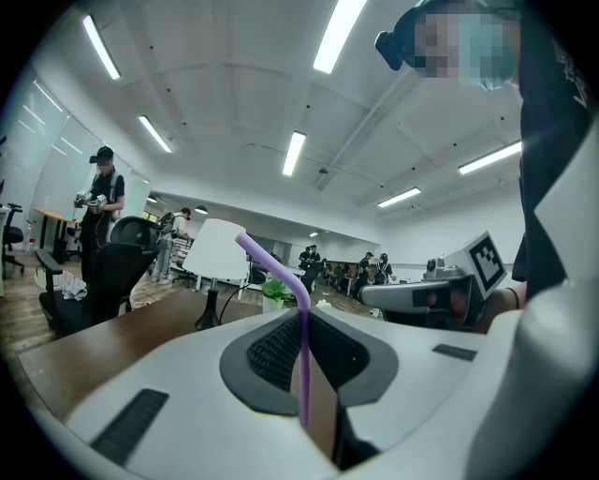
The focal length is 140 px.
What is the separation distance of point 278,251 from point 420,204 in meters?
4.948

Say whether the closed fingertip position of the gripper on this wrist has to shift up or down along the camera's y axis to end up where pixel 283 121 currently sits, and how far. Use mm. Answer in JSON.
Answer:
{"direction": "up", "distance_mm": 2497}

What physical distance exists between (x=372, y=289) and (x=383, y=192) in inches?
174.08

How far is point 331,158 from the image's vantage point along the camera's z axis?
3.162 meters

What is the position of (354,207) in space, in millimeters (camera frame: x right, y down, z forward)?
(1833, -1096, 4643)

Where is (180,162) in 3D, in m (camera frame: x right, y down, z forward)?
(-3.804, -2.420, 3.325)

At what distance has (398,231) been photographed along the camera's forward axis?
4.276 m

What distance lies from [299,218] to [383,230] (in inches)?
128.00

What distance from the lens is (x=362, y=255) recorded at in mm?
5363

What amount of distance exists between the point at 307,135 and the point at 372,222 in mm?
3608

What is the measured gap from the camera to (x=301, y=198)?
13.762 ft

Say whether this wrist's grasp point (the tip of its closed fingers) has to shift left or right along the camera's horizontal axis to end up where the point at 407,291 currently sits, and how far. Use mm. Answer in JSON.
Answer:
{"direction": "right", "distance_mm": 111}

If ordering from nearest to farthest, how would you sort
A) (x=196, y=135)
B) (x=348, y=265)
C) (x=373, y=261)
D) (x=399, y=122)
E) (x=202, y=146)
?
(x=399, y=122), (x=196, y=135), (x=202, y=146), (x=373, y=261), (x=348, y=265)

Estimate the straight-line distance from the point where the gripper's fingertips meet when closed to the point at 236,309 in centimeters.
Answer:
68.2

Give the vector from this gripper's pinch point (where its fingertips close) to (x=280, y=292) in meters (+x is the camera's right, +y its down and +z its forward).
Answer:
(-0.105, 0.198, 0.526)

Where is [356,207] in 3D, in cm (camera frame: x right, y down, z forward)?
(191.1, -110.4, 466.6)

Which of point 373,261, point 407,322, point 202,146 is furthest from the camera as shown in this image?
point 373,261

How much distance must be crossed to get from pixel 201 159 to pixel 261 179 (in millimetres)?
2062

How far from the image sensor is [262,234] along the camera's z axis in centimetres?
511.3

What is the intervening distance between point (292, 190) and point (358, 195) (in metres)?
2.147

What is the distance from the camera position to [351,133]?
92.74 inches

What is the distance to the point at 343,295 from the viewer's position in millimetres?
5154

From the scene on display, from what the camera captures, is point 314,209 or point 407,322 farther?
point 314,209

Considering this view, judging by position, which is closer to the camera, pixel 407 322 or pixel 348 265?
pixel 407 322

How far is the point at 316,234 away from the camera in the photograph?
5.494 metres

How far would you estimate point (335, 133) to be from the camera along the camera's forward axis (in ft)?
8.096

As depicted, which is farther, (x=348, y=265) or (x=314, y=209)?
(x=348, y=265)
